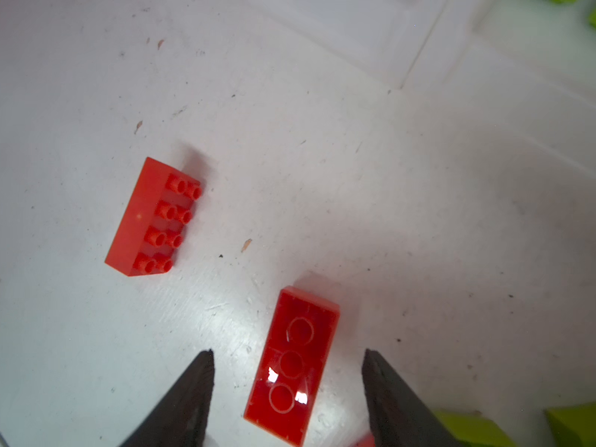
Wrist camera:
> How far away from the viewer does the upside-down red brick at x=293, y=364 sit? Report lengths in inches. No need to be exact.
5 in from the camera.
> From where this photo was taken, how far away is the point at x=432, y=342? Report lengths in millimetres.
Approximately 137 mm.
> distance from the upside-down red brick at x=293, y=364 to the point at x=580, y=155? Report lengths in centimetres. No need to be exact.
Roughly 15 cm.
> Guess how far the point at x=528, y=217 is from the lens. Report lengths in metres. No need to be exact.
Maybe 0.14 m.
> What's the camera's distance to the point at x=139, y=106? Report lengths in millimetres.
About 186 mm.
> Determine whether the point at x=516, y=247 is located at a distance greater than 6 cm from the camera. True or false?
true
